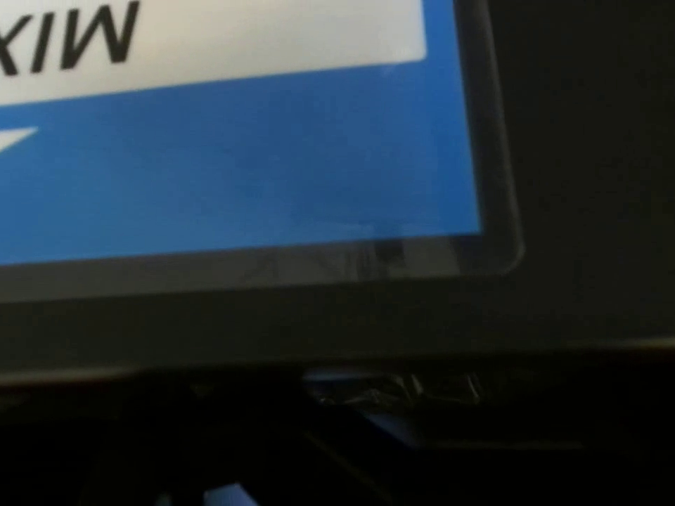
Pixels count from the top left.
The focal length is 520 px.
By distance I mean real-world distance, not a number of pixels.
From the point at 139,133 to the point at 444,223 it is 6.5 cm.
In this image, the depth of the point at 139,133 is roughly 10.8 cm.
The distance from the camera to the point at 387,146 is 9.8 cm.
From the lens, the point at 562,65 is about 9.9 cm away.
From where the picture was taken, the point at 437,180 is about 9.4 cm away.
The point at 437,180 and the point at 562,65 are 3.4 cm apart.
